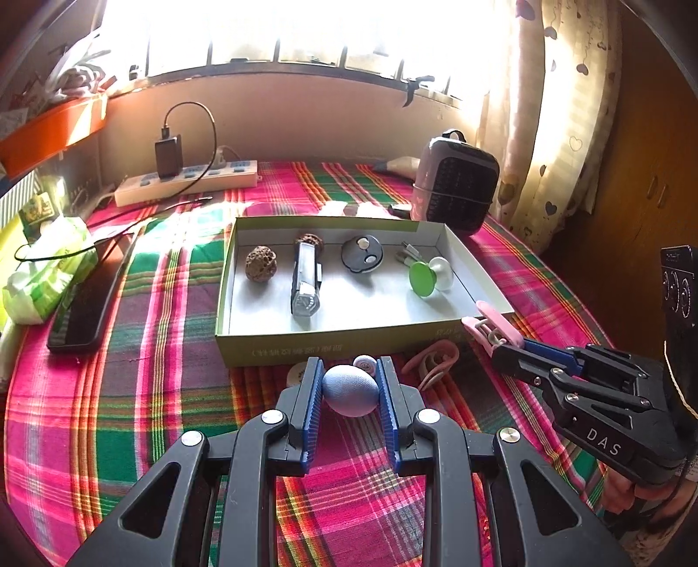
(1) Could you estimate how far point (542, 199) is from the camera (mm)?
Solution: 702
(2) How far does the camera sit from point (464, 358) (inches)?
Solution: 8.2
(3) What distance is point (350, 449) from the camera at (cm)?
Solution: 14.5
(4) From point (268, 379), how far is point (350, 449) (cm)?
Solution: 7.0
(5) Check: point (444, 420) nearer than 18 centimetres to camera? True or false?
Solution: true
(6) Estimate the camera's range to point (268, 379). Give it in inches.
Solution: 6.6
